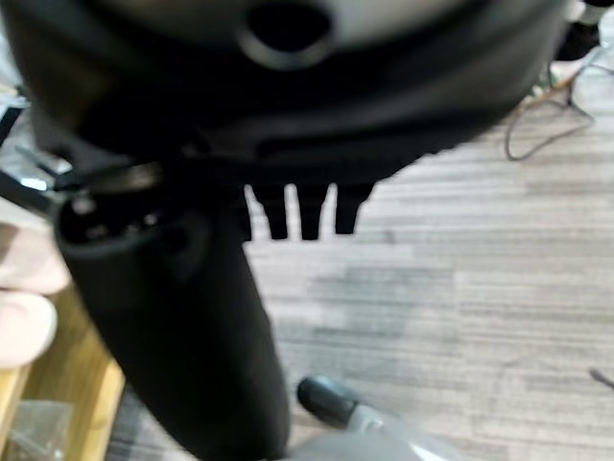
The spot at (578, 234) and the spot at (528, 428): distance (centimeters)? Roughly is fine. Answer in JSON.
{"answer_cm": 37}
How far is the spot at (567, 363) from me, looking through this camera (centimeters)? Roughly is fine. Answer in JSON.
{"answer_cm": 48}
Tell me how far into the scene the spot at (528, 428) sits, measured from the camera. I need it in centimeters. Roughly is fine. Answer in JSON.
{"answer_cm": 46}
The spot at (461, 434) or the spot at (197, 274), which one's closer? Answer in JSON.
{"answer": "spot at (197, 274)"}
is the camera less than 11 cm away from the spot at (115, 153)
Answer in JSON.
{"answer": true}
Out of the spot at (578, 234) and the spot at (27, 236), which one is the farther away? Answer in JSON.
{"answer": "spot at (578, 234)"}
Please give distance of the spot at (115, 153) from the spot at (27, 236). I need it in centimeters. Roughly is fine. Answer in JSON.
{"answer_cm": 51}
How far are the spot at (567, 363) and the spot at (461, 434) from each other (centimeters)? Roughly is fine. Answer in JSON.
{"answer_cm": 21}
